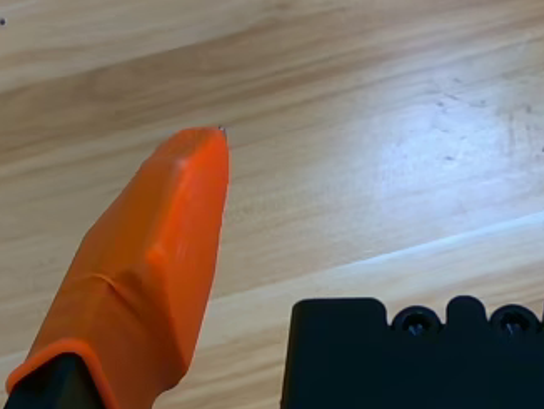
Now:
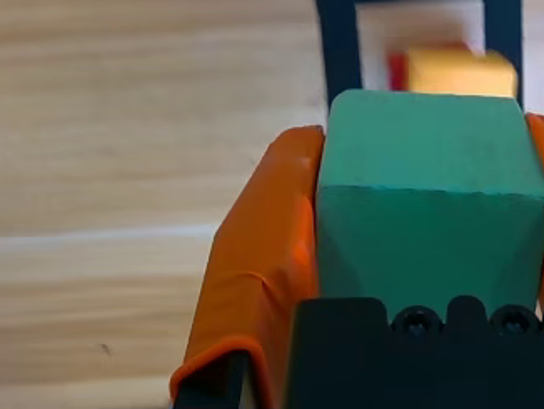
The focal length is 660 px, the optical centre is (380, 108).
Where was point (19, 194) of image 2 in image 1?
[367, 215]
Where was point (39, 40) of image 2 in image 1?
[376, 65]
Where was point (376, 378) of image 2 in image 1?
on the gripper
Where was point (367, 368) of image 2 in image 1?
on the gripper
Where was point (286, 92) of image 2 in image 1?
out of view
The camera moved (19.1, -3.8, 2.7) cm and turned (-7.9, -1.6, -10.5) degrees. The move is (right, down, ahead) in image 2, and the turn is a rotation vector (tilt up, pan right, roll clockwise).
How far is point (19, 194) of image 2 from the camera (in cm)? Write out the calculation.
Same point in image 1: (367, 215)
Lens distortion: small
With the camera's turn undone = (367, 215) rotated by (7.9, 1.6, 10.5) degrees = (375, 121)
Parallax in x = 375 - 19 = 356 px
Pixels from centre = 375 - 380 = -5 px
Depth = (focal length * move right - pixels from centre * move ahead) / parallax = (660 * 19.1 - (-5) * 2.7) / 356 = (12606 - (-13.5)) / 356 = 12619.5 / 356 = 35.4 cm
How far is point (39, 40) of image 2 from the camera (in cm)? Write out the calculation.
Same point in image 1: (376, 65)
Lens distortion: small
With the camera's turn undone = (376, 65) rotated by (7.9, 1.6, 10.5) degrees = (411, -26)
Parallax in x = 411 - 39 = 372 px
Pixels from centre = 411 - 380 = 31 px
Depth = (focal length * move right - pixels from centre * move ahead) / parallax = (660 * 19.1 - 31 * 2.7) / 372 = (12606 - 83.7) / 372 = 12522.3 / 372 = 33.7 cm
